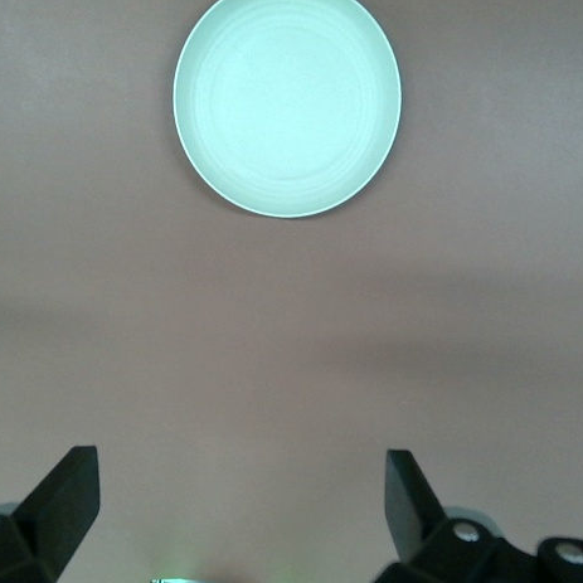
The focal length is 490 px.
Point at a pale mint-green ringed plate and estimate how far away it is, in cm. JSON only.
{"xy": [288, 91], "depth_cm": 49.3}
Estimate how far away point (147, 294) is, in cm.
55.1
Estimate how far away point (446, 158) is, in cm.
51.7
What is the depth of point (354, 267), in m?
0.55
